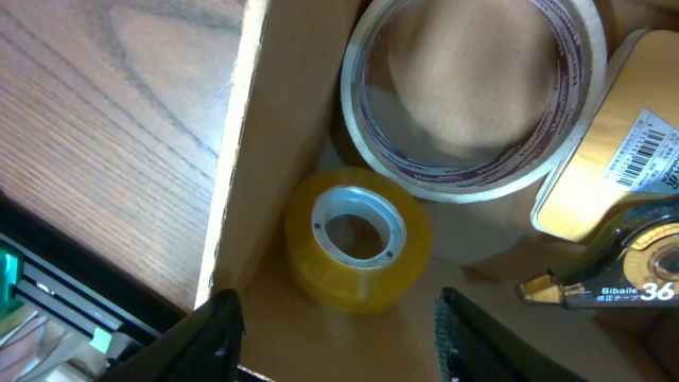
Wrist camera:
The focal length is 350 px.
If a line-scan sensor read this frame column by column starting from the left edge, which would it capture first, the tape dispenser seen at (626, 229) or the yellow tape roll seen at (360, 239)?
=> the yellow tape roll
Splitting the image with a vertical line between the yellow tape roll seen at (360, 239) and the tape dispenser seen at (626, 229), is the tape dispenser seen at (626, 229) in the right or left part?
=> right
